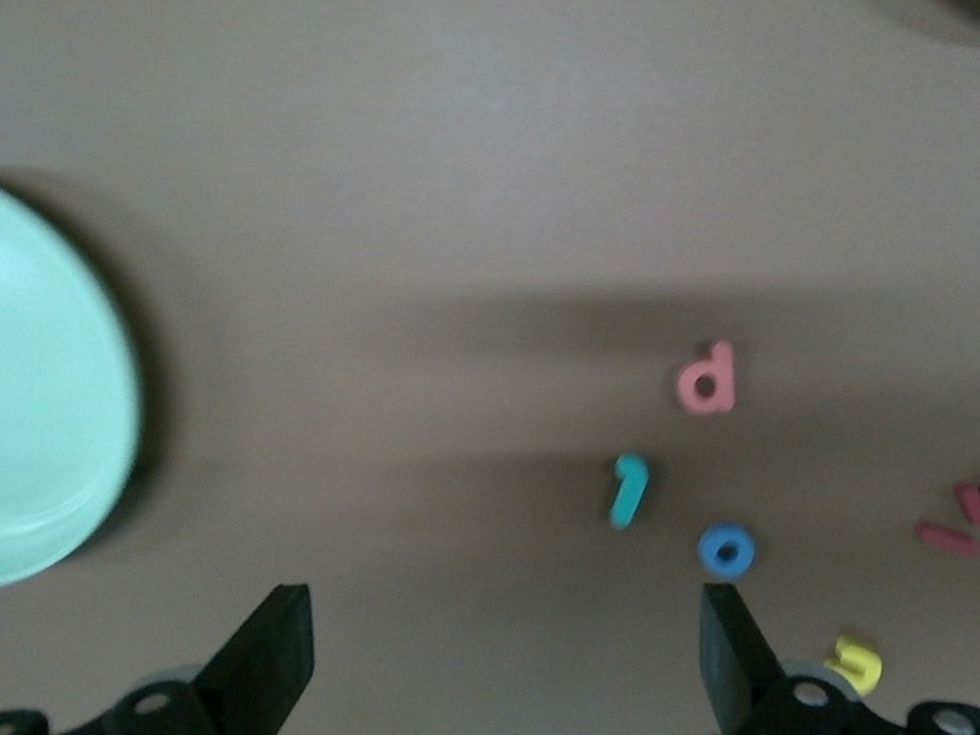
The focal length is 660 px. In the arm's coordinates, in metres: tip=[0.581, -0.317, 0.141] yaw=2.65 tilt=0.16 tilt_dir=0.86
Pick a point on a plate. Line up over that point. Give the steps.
Plate: at (70, 375)
Spot straight below the gripper: (538, 404)
Error right in the picture ≈ -0.219 m
Error up in the picture ≈ 0.019 m
Picture right, in the arm's axes = (cos(yaw), sin(yaw)) = (cos(2.65), sin(2.65)) = (-0.882, 0.472)
Picture up, in the arm's axes = (-sin(yaw), cos(yaw)) = (-0.472, -0.882)
Move = error right · picture right + error up · picture up = -0.219 · (-0.882, 0.472) + 0.019 · (-0.472, -0.882) = (0.184, -0.120) m
Goal = tip + move = (0.581, -0.317) + (0.184, -0.120) = (0.765, -0.437) m
Distance to move = √(0.184² + (-0.120)²) = 0.220 m
Lined up before the move (within 0.02 m)? 0.220 ≥ 0.02, so no
